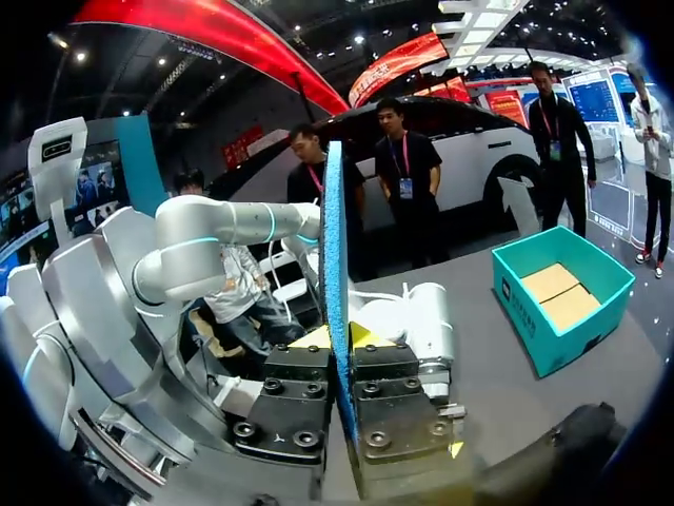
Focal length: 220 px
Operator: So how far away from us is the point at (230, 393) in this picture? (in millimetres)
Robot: 795 millimetres
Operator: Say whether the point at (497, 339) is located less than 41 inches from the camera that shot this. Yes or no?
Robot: Yes
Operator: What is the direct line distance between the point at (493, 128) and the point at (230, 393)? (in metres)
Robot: 3.325 metres
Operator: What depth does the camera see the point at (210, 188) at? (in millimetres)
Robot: 3166 millimetres
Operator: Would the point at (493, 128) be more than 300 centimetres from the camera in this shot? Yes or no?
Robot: No
